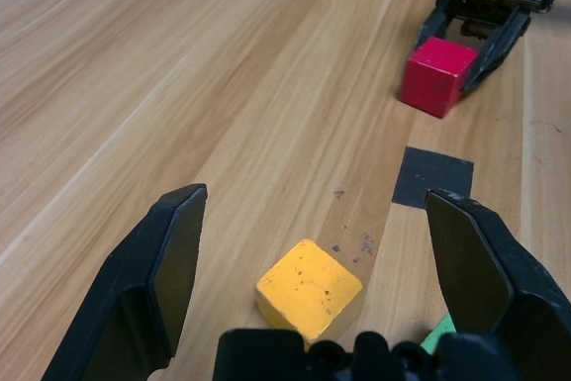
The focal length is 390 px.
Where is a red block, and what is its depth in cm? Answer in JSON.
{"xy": [438, 66], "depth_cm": 29.0}
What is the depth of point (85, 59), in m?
0.401
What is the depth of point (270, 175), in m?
0.285
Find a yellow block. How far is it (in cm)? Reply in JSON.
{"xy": [308, 294], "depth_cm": 18.3}
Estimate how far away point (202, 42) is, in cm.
40.9
